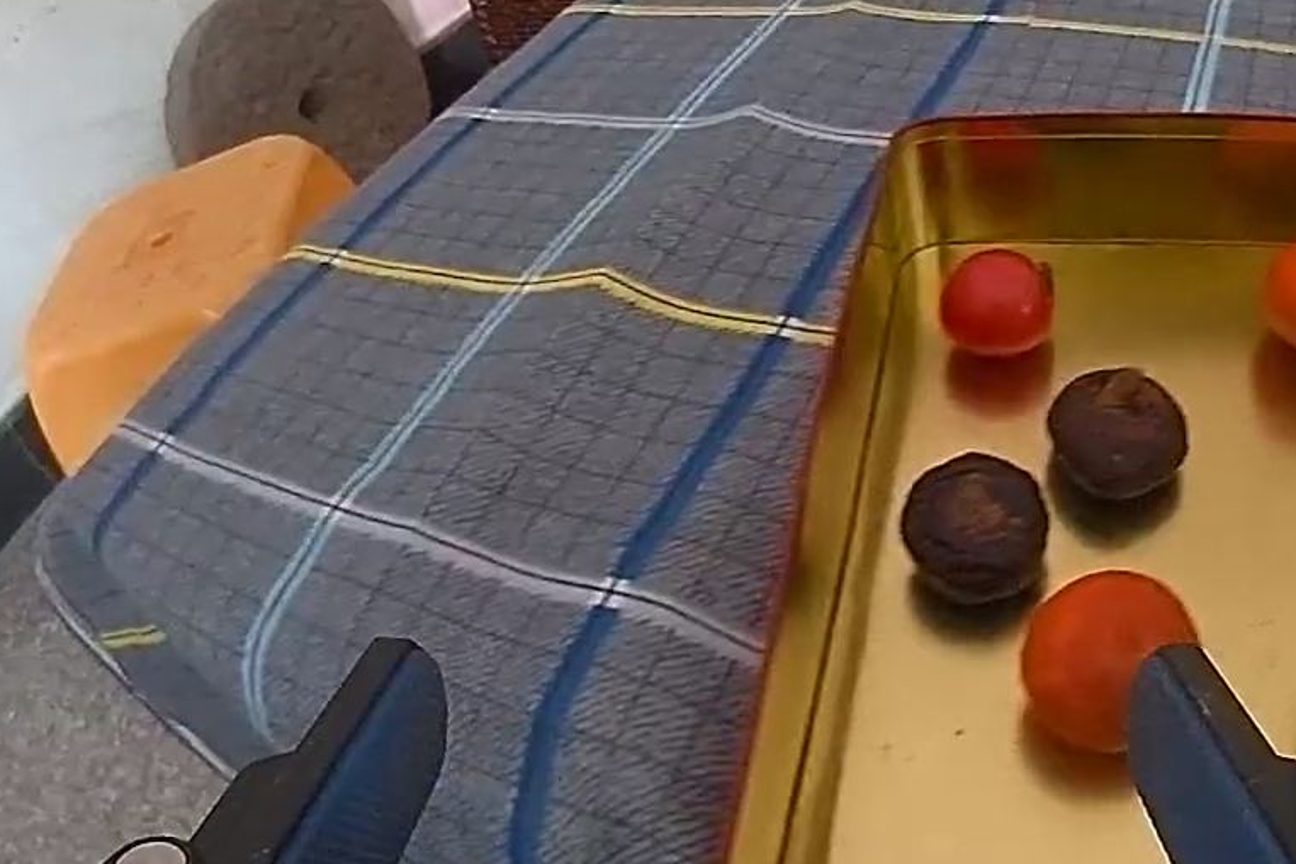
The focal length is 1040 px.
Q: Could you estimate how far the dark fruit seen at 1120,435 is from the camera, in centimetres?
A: About 24.1 cm.
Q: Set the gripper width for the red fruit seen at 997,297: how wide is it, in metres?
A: About 0.031 m.
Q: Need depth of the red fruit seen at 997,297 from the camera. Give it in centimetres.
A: About 27.8 cm.
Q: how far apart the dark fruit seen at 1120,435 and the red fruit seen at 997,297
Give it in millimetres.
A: About 56 mm.
